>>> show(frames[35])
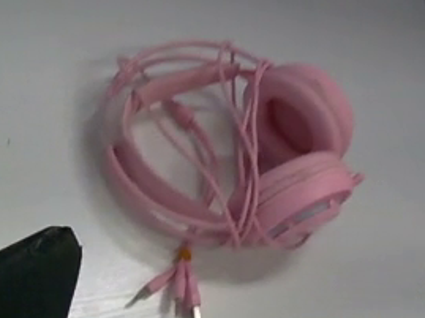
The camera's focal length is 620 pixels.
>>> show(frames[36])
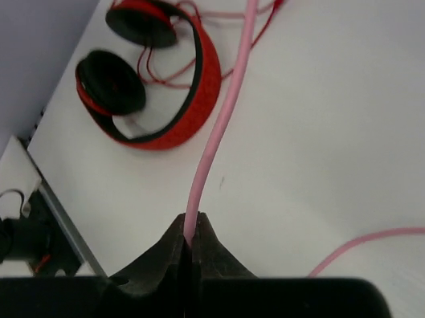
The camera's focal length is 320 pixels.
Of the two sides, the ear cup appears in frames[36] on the left.
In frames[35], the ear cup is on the right.
